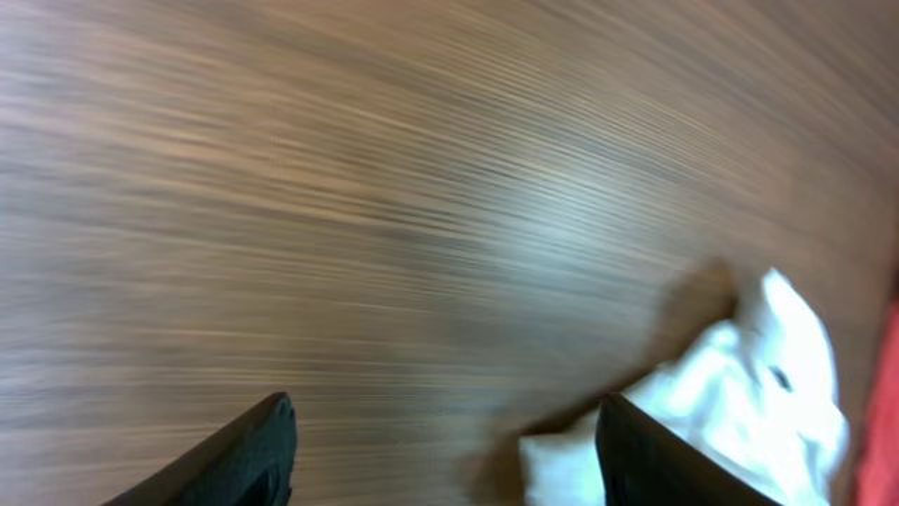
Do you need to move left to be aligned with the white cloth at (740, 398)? No.
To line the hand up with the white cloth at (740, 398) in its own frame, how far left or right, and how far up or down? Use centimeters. The in-plane displacement from the gripper axis to the white cloth at (740, 398) amounts to 16.2 cm right and 11.0 cm down.
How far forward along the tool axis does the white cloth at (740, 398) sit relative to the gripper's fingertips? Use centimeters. Ignoring sideways offset, the white cloth at (740, 398) is ahead of the fingertips along the tool axis by 11.9 cm.
